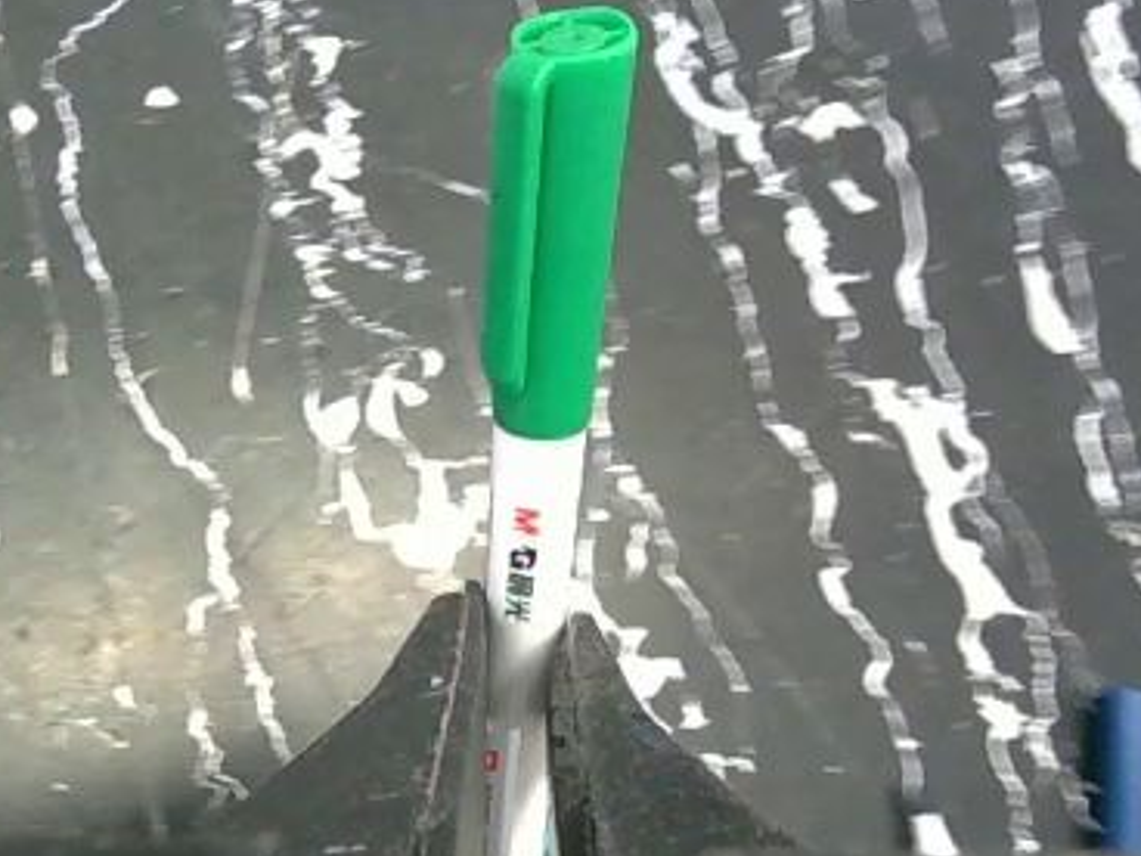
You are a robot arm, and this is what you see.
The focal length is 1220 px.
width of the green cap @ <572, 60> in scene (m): 0.012
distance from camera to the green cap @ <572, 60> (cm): 10.9
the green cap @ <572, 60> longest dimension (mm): 42
